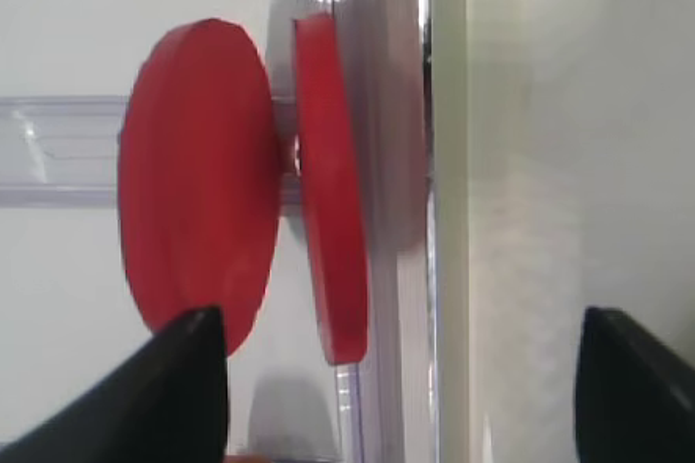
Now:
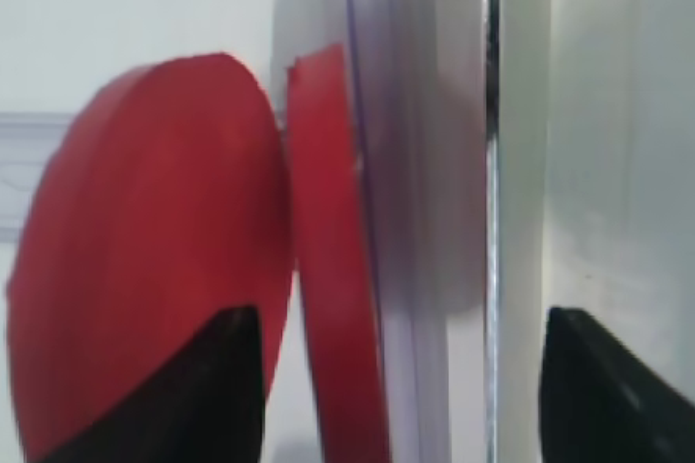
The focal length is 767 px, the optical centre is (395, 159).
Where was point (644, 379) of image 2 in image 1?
on the gripper
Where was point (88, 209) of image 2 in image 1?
[162, 102]
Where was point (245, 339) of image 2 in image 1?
on the gripper
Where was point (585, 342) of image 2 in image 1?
on the gripper
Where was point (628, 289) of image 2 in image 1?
[531, 223]
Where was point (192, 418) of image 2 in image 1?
on the gripper
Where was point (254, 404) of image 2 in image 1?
on the gripper
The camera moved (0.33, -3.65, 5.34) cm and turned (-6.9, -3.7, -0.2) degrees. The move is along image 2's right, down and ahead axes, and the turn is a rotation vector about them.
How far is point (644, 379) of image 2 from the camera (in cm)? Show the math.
Match in image 1: it moves with the camera, so can't triangulate
Estimated depth: about 9.3 cm
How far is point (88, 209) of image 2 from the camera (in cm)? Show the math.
Match in image 1: (162, 102)
Lens distortion: small
Corrected for the turn = (162, 102) rotated by (6.9, 3.7, 0.2) degrees = (212, 9)
Shift in y = 9 - 209 = -200 px
Pixels from centre = 9 - 159 = -150 px
Depth = (focal length * move down - pixels from centre * move ahead) / shift = (767 * (-3.65) - (-150) * 5.34) / (-200) = (-2799.55 - (-801)) / (-200) = -1998.55 / (-200) = 10.0 cm
